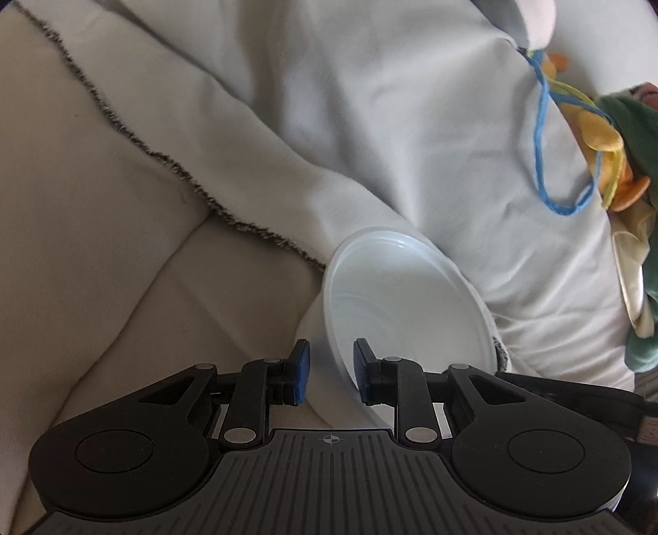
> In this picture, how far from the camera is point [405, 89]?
25.7 centimeters from the camera.
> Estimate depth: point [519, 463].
Point [519, 463] sits about 4.5 centimeters away.
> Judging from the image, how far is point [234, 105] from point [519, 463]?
I get 33.5 centimeters.
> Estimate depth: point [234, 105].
Around 27.0 centimeters.
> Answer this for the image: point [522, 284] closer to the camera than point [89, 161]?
No
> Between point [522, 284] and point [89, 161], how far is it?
It comes to 51.1 centimeters.
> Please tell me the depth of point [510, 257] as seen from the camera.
Maybe 36.4 centimeters.
